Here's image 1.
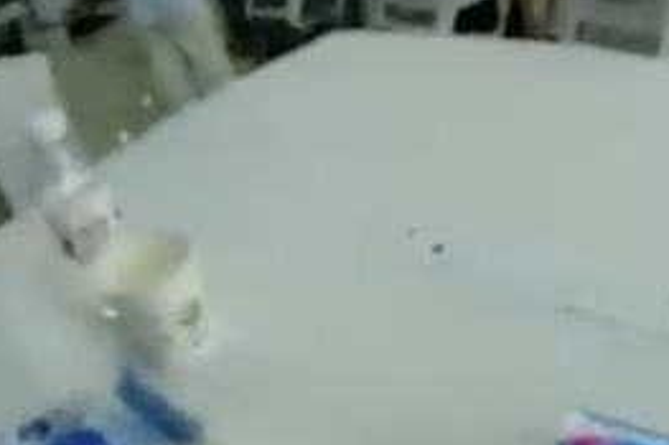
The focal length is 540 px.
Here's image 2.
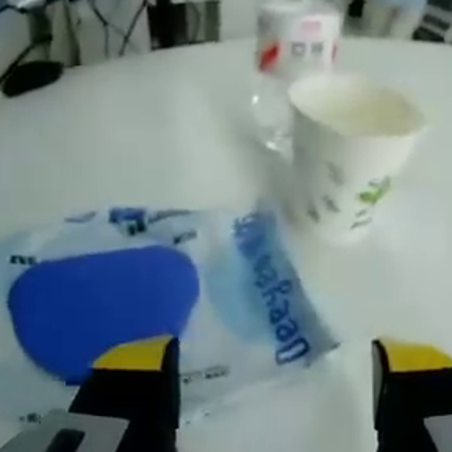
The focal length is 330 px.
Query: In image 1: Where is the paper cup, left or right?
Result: left
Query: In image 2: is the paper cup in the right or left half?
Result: right
